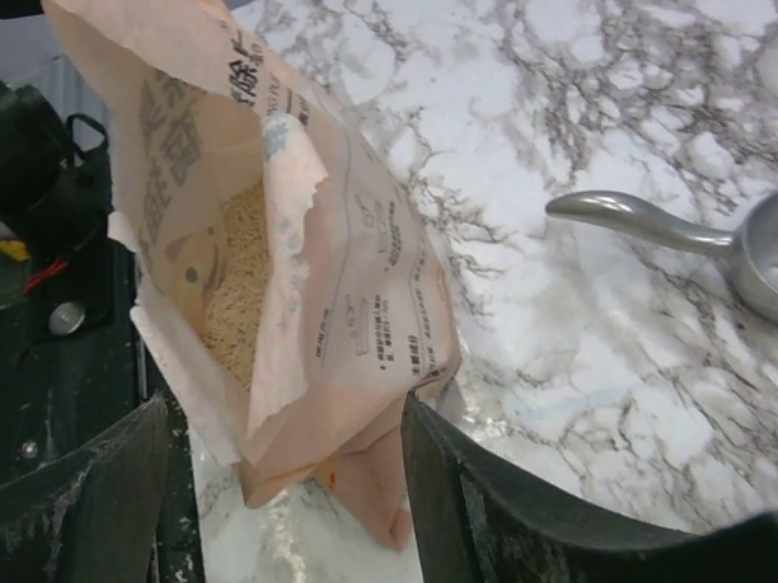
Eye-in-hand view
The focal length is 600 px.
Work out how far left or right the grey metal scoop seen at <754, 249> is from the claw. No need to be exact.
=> To be in line with the grey metal scoop seen at <754, 249>, the fingertips should slide 24cm right.
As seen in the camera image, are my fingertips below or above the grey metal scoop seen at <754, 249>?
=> The fingertips appear below the grey metal scoop seen at <754, 249> in the camera image.
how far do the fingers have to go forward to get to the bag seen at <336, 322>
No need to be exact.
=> Along where the gripper points, the separation between its tips and the bag seen at <336, 322> is 5cm.
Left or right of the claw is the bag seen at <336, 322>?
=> Relative to the gripper, the bag seen at <336, 322> is on the right.
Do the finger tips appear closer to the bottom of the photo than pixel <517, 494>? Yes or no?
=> No.
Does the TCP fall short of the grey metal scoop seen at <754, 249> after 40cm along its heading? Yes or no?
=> no
